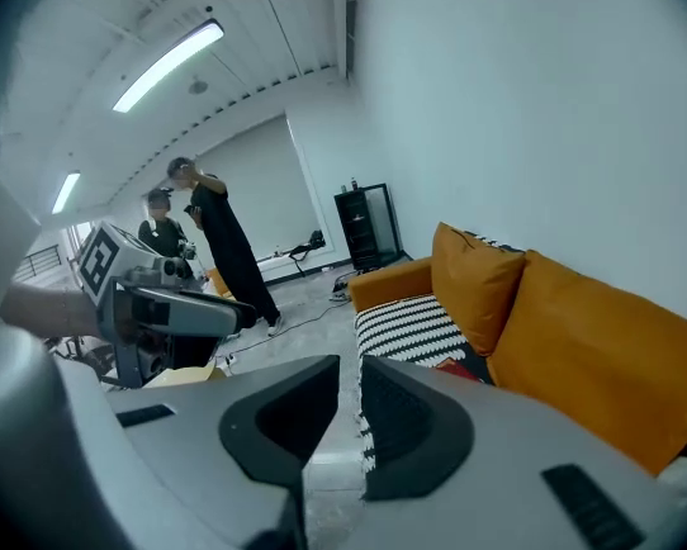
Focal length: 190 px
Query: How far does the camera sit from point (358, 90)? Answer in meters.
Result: 1.83 meters.
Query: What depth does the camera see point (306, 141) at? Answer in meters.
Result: 2.25 meters.
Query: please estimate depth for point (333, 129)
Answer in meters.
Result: 2.16 meters.
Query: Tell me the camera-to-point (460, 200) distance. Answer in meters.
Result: 0.81 meters.
